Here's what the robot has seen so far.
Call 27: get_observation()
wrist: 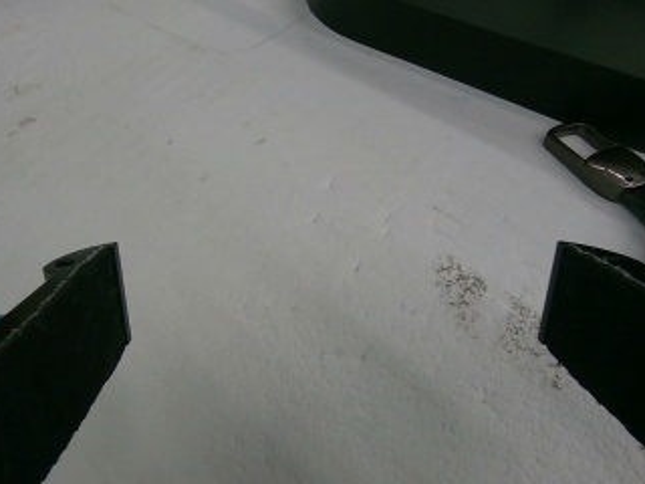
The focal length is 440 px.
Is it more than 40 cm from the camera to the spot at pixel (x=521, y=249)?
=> no
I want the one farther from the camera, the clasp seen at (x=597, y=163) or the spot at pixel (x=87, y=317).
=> clasp seen at (x=597, y=163)
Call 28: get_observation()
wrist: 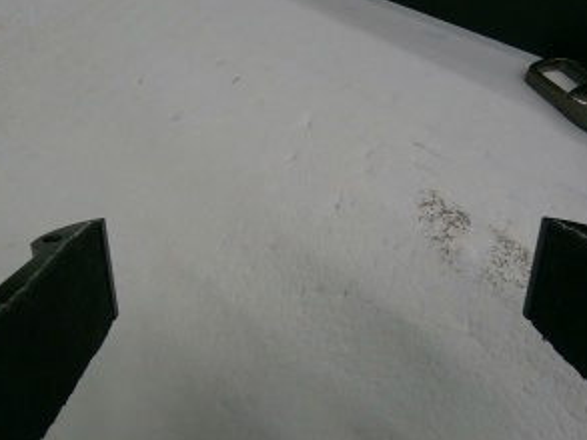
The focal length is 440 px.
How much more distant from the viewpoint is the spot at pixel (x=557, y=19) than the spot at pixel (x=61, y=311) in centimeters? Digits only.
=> 11.0
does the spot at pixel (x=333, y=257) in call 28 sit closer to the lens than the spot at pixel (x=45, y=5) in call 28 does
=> yes
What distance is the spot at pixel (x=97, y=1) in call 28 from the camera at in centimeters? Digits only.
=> 23.3
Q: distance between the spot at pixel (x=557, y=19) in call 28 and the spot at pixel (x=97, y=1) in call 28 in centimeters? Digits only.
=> 22.6
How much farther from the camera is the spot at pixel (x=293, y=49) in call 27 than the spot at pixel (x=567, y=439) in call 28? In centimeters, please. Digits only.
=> 13.1
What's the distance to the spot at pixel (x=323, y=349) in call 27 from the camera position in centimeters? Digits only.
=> 14.4
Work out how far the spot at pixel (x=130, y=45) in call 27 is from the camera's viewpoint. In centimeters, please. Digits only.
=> 25.3
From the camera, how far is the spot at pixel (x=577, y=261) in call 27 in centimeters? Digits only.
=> 8.7
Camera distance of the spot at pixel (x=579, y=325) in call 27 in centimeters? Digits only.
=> 8.7
